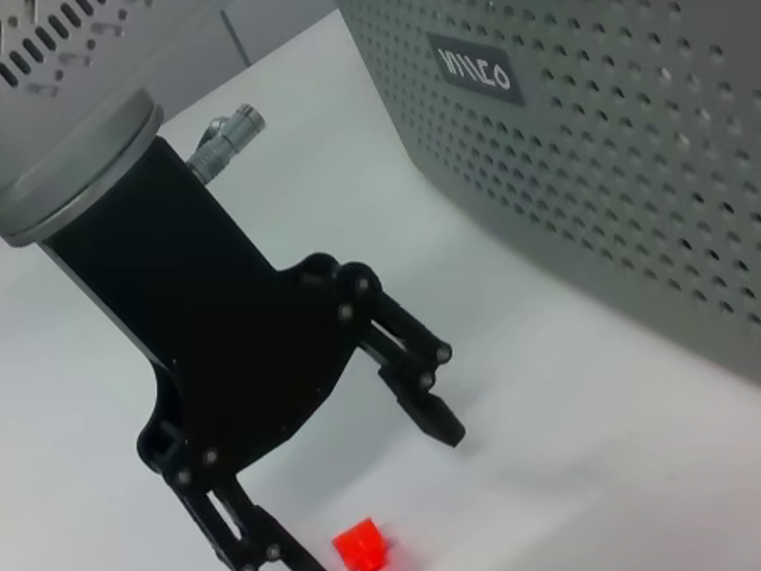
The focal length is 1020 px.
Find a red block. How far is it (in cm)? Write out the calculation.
Pixel: (361, 548)
Edge pixels: (345, 561), (384, 537)
Size in the image = sqrt((384 - 345)**2 + (561 - 537)**2) = 46 px
Actual size ~ 1.6 cm
Depth = focal length * actual size / size in the image = 1020 * 1.6 / 46 = 35.5 cm
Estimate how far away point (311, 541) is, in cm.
37.0
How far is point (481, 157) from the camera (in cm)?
40.0
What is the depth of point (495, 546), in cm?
33.0
